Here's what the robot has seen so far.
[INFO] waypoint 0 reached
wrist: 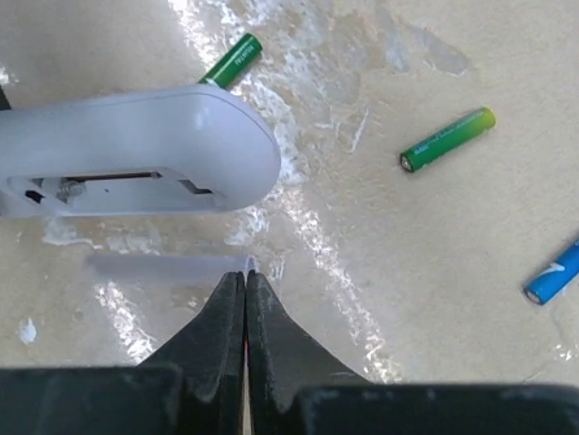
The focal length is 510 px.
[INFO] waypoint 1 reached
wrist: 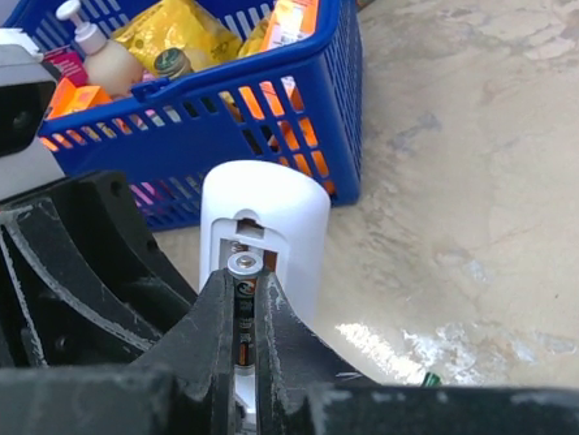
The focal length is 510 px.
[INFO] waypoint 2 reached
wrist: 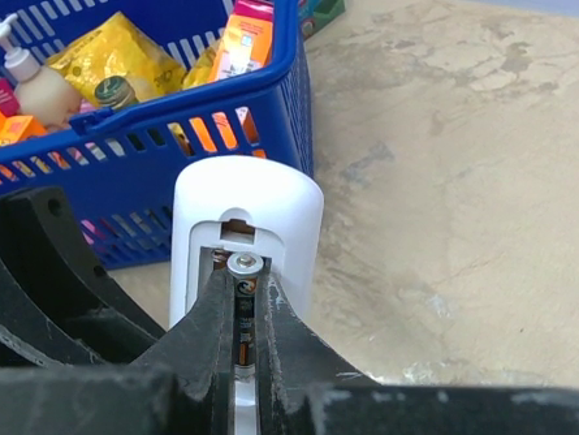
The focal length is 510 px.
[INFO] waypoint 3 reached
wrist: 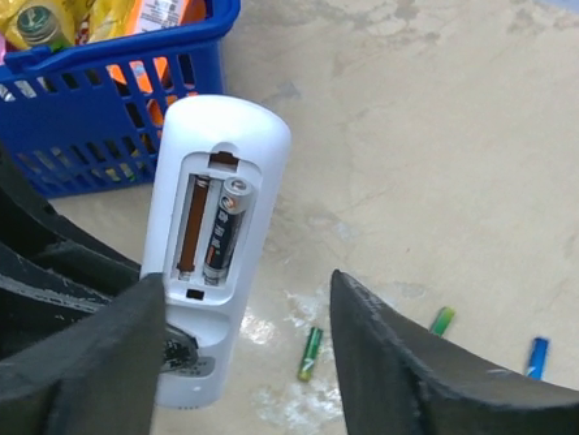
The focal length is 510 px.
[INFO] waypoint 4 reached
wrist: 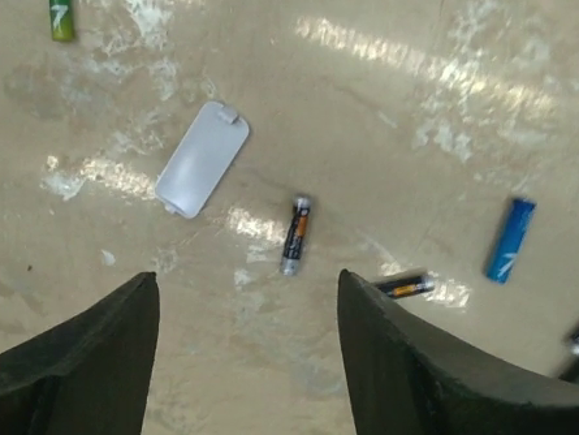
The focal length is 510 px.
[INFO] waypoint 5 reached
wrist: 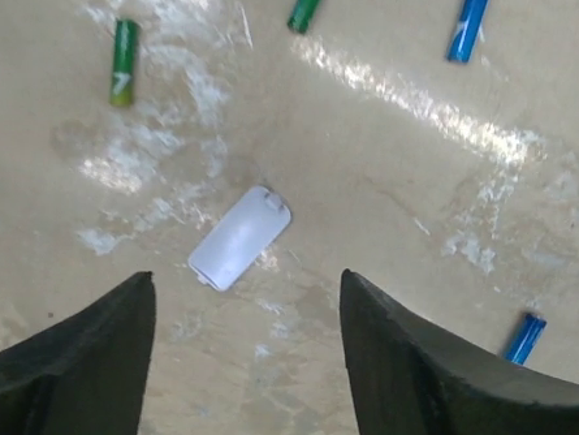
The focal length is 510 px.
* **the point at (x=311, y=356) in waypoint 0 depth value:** 9 centimetres
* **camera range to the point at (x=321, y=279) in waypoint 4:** 28 centimetres
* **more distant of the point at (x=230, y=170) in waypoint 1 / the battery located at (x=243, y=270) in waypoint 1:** the point at (x=230, y=170) in waypoint 1
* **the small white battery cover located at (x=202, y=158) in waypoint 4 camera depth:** 26 centimetres
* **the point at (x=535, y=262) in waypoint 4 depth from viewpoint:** 27 centimetres
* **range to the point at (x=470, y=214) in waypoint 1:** 45 centimetres
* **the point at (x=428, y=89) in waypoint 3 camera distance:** 53 centimetres
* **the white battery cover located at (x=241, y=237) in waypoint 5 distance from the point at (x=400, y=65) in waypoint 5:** 12 centimetres
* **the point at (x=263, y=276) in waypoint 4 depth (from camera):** 28 centimetres
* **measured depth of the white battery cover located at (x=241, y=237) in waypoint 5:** 28 centimetres
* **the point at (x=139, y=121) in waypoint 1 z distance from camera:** 41 centimetres
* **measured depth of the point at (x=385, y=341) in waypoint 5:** 10 centimetres
